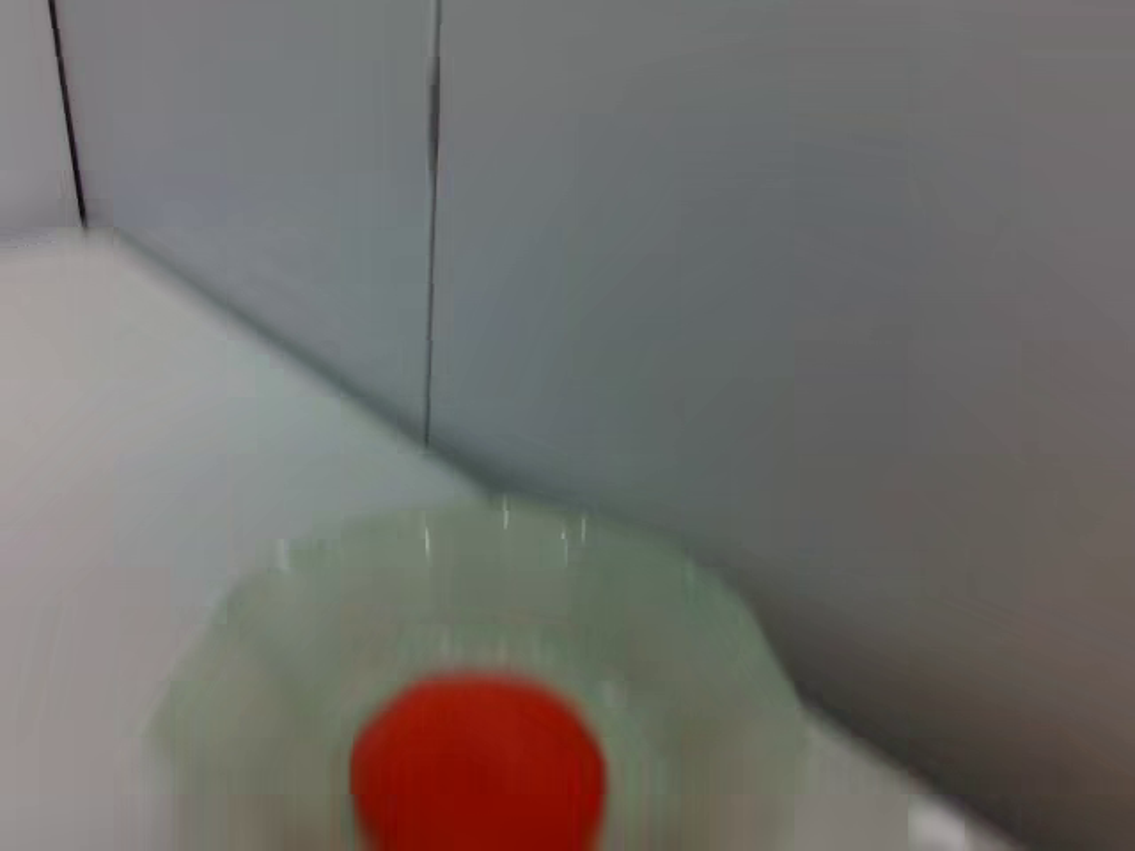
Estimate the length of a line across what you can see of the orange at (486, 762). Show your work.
Real size ≈ 8.6 cm
Edges: (350, 762), (605, 762)
Size in the image = 605 − 350 = 255 px
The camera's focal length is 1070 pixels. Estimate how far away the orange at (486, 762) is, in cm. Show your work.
Depth = focal length × real size ÷ size in the image = 1070 × 8.6 ÷ 255 = 36.1 cm
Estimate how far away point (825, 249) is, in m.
0.404
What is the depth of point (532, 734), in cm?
35.1
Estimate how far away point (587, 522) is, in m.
0.468
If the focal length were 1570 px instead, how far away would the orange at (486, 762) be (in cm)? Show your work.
Depth = focal length × real size ÷ size in the image = 1570 × 8.6 ÷ 255 = 52.9 cm
